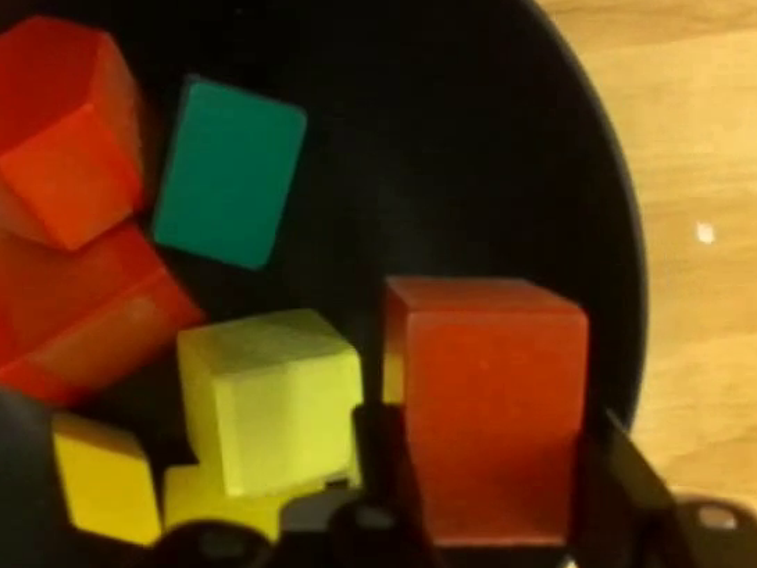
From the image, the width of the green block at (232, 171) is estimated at 2.5 centimetres.
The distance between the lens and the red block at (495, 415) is 15.6 centimetres.
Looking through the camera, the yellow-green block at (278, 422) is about 21.0 centimetres away.
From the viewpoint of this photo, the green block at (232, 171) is 20.1 centimetres away.
